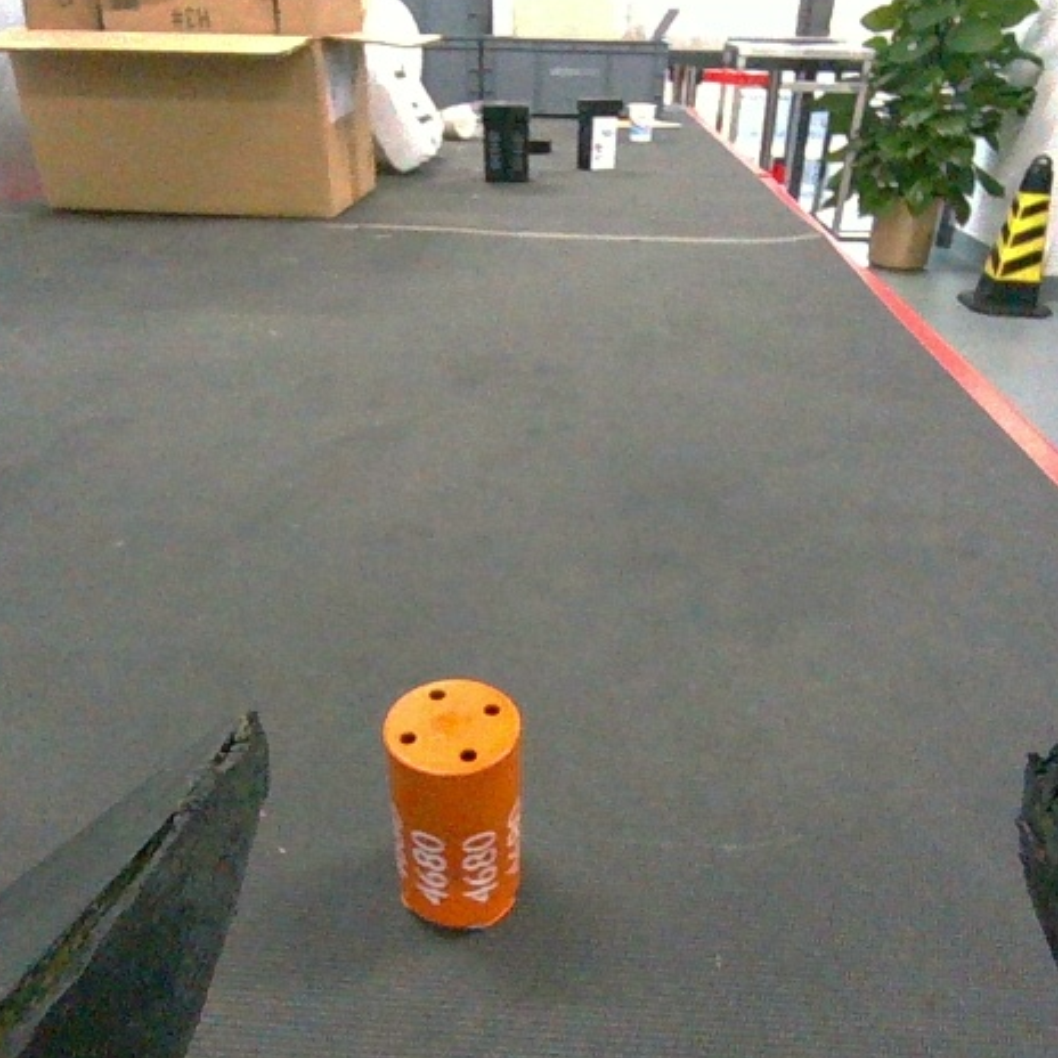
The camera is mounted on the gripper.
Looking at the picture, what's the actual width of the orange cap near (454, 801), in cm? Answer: Around 4.3 centimeters, I'd say.
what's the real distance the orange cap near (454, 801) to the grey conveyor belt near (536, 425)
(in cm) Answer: Roughly 47.9 centimeters in a straight line.
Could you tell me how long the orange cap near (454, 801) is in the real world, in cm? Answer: I'd put the orange cap near (454, 801) at 8.9 centimeters.
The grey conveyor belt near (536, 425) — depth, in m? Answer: Depth: 0.734 meters.
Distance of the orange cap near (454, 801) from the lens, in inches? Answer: Depth: 11.4 inches.
